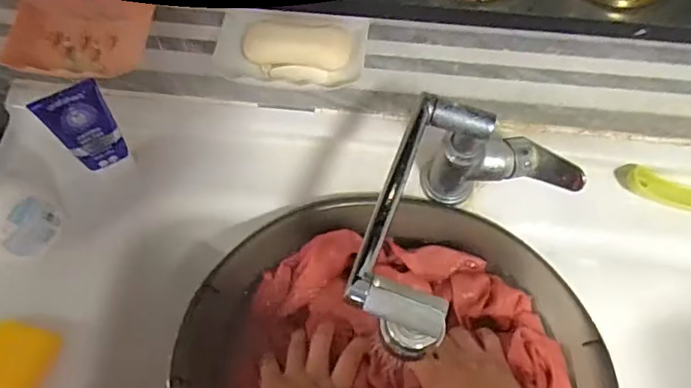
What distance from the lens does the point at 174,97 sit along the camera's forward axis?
2.001 feet

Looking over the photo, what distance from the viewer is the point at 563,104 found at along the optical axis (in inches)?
22.29

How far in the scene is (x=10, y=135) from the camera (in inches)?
25.15

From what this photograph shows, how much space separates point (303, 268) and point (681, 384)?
17.59 inches

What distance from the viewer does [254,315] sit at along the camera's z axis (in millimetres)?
565

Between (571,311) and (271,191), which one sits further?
(271,191)

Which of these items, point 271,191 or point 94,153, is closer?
point 94,153

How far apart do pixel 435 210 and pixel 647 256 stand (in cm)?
26.1

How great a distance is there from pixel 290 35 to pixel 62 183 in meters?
0.316

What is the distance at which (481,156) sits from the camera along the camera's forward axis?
1.724 feet

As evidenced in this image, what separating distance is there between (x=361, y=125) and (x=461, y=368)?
0.278 m

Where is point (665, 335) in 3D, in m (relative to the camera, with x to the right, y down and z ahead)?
(0.378, 0.168, 0.658)

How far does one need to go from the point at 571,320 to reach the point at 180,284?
0.412m

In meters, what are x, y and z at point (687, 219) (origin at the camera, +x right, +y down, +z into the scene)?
(0.374, 0.028, 0.611)

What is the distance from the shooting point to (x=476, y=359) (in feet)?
1.582

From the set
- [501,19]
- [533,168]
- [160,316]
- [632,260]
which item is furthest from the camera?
[632,260]

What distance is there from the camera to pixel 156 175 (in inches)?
24.15

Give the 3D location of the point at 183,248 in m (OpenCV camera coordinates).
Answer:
(-0.183, 0.061, 0.629)

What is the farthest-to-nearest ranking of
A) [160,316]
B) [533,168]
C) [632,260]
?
[632,260] → [160,316] → [533,168]

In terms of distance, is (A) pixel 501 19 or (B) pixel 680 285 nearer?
(A) pixel 501 19

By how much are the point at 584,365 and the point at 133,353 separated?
17.31 inches

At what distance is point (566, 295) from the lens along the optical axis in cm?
55.0

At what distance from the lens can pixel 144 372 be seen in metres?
0.566
